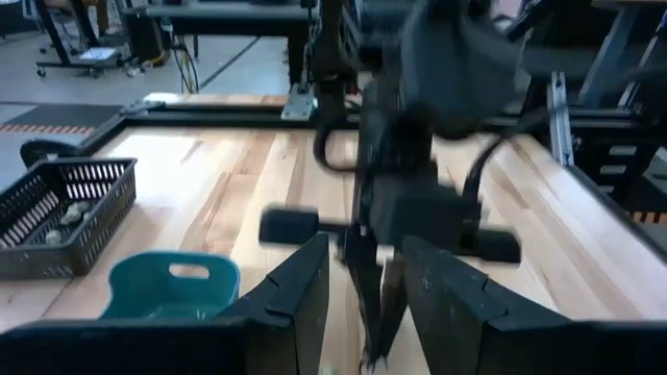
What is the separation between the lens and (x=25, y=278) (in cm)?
31.3

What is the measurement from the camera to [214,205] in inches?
16.40

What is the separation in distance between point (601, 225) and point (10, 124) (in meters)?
3.601

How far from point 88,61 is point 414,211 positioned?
4395 millimetres

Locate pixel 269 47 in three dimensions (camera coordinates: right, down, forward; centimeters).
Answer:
(-88.3, -188.5, 442.5)

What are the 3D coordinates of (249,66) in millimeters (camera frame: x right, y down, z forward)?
(-977, -1399, 3781)

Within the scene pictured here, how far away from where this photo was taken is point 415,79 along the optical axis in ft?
0.551

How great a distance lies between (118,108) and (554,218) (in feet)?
10.837

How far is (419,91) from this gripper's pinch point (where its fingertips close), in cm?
9.5

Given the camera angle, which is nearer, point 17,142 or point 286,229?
point 286,229

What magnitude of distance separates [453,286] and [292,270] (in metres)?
0.036

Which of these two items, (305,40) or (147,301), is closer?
(147,301)

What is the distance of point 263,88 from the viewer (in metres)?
3.195

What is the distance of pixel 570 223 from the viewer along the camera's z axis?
1.298 feet

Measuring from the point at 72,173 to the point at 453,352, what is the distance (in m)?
0.481

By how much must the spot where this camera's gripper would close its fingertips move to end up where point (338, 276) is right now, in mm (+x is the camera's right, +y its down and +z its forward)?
(-9, 64, 217)

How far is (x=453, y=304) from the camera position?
0.070m

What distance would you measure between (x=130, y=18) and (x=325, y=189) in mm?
3787

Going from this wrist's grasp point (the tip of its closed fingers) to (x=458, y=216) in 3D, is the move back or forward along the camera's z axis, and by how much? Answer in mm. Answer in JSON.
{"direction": "forward", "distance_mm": 72}

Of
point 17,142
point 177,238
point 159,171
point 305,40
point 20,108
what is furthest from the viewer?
point 20,108

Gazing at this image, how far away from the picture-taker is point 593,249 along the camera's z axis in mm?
360

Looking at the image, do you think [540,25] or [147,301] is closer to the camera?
[147,301]

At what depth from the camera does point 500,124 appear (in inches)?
23.10

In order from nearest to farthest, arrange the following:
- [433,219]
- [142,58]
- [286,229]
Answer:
[433,219], [286,229], [142,58]

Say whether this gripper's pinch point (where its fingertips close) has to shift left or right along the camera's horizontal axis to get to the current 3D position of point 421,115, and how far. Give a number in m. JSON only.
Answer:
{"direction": "right", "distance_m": 0.034}

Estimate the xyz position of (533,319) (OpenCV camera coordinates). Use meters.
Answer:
(0.034, 0.022, 0.057)

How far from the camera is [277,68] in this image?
3.718 m
